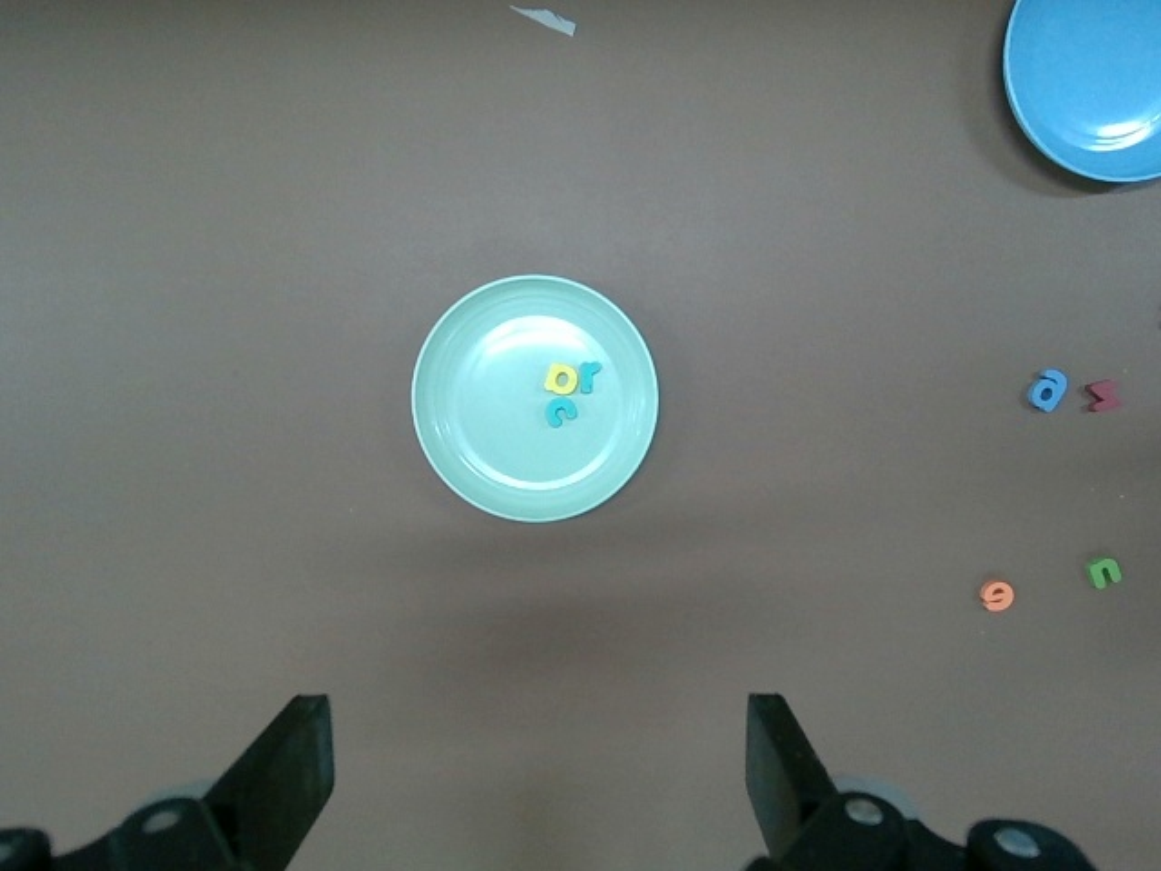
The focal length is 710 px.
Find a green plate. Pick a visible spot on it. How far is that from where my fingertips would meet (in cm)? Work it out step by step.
Where the fingertips would meet: pixel (542, 709), depth ≈ 16.4 cm
Green plate: pixel (534, 385), depth ≈ 58.4 cm
Ahead = object depth - fingertip depth = 58.4 - 16.4 = 42.0 cm
Right of the fingertips ≈ -3.3 cm
Down from the fingertips ≈ -11.0 cm
Distance = √(ahead² + right² + down²) = √(42.0² + (-3.3)² + (-11.0)²) = 43.5 cm
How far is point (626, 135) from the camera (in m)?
0.568
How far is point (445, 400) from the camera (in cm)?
57.9
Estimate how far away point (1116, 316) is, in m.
0.587
